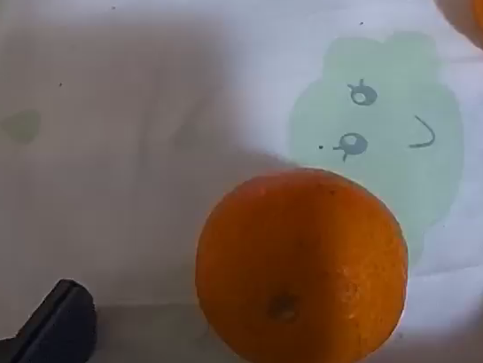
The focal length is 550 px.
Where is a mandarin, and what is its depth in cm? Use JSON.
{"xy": [300, 257], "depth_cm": 8.6}
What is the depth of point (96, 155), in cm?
13.6
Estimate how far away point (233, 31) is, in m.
0.162
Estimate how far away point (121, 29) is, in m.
0.163
